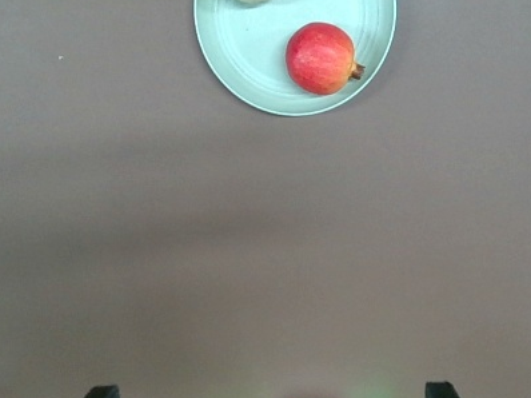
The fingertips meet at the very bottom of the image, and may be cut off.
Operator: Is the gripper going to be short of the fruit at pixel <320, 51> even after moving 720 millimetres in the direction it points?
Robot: no
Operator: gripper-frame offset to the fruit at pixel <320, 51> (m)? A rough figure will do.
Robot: You'd move 0.03 metres to the right, 0.17 metres up and 0.39 metres forward.
